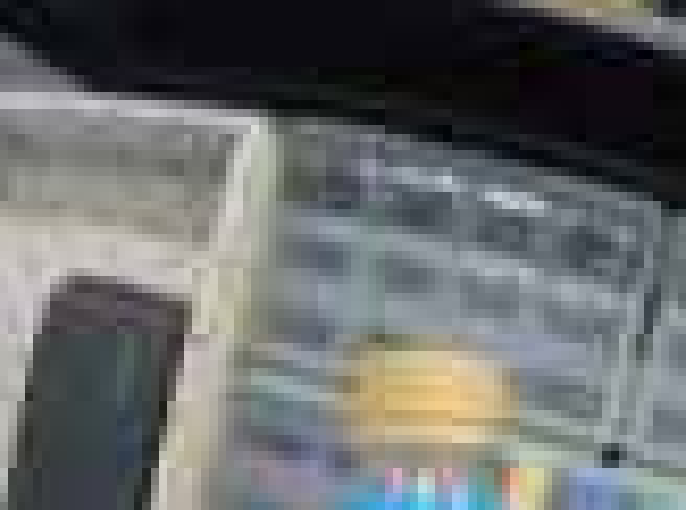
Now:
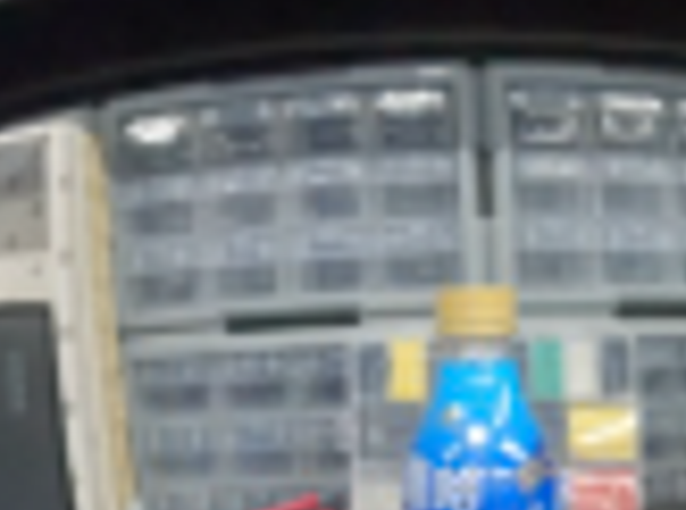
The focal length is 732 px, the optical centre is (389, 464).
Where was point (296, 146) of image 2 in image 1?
[476, 232]
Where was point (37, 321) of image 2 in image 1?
[172, 317]
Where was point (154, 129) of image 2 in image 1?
[337, 163]
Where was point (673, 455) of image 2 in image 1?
out of view
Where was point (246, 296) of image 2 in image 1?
hidden
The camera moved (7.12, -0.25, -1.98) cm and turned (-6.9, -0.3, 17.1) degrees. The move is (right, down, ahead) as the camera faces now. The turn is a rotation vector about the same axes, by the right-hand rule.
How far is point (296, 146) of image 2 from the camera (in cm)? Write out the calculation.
Match in image 1: (476, 232)
Lens distortion: too large to triangulate
Depth by eye ≈ 49.2 cm
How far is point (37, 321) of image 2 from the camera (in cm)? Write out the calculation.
Match in image 1: (172, 317)
Lens distortion: too large to triangulate
Depth by eye ≈ 43.6 cm
